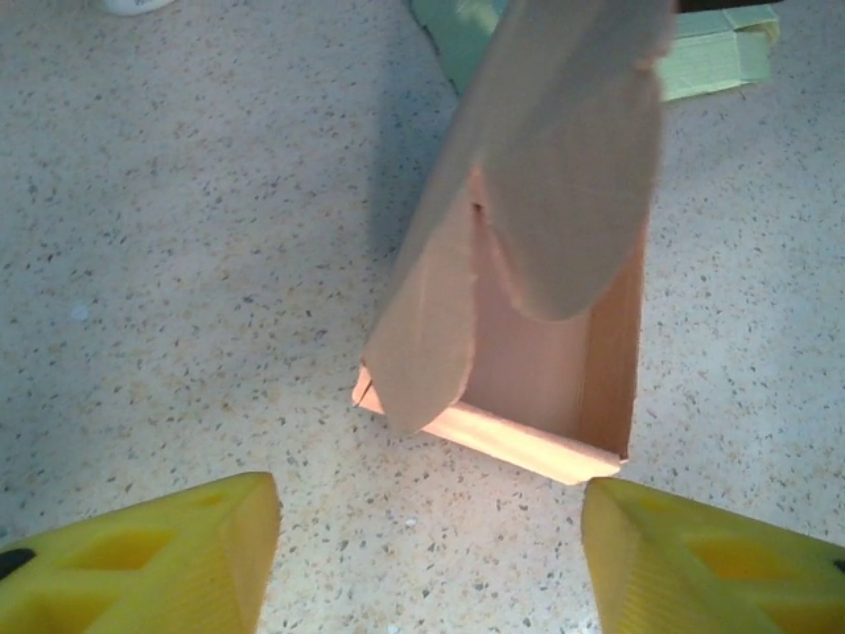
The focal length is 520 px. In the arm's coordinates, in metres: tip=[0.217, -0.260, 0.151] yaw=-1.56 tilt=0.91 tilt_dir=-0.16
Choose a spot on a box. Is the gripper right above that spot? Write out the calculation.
Box: at (555, 357)
Going straight down, the gripper lands at: (359, 526)
Error right in the picture ≈ 0.091 m
Error up in the picture ≈ 0.078 m
Picture right, in the arm's axes = (cos(yaw), sin(yaw)) = (cos(-1.56), sin(-1.56)) = (0.011, -1.000)
Picture up, in the arm's axes = (-sin(yaw), cos(yaw)) = (1.000, 0.011)
Move = error right × picture right + error up × picture up = 0.091 × (0.011, -1.000) + 0.078 × (1.000, 0.011) = (0.079, -0.090) m
New position = tip + move = (0.217, -0.260) + (0.079, -0.090) = (0.296, -0.350) m
Length of the move = √(0.079² + (-0.090)²) = 0.120 m
Lined up (within 0.02 m)? 0.120 ≥ 0.02, so no
